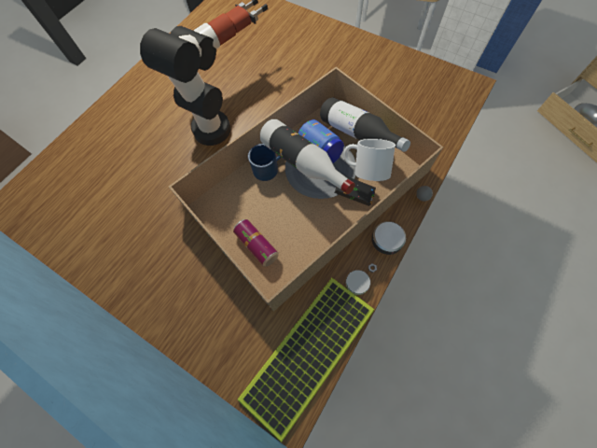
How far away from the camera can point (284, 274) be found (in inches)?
34.68

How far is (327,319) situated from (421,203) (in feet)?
1.380

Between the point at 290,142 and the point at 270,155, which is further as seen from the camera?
the point at 270,155

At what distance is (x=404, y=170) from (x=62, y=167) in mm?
1044

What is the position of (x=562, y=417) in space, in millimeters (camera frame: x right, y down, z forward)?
(1073, 785, 1366)

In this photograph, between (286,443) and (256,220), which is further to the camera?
(256,220)

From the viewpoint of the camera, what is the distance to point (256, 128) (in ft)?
3.085

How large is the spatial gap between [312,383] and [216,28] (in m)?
0.967

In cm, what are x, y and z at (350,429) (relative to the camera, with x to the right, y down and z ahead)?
(21.2, 84.0, 137.6)

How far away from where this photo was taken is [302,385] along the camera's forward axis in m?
0.763

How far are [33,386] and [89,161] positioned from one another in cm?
86.6

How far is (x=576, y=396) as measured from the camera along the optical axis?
139.4 cm

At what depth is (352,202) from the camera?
958mm

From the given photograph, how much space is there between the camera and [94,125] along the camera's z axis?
110.6cm

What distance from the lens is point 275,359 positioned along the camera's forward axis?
78.7 cm

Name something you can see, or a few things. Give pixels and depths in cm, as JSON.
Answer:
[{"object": "bottle", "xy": [302, 154], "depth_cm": 82.0}, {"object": "jar", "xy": [323, 139], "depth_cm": 91.6}, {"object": "mug", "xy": [372, 159], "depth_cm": 81.1}, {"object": "keyboard", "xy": [305, 358], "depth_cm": 78.5}]

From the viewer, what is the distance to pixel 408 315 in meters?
1.547

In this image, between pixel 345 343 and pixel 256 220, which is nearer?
pixel 345 343
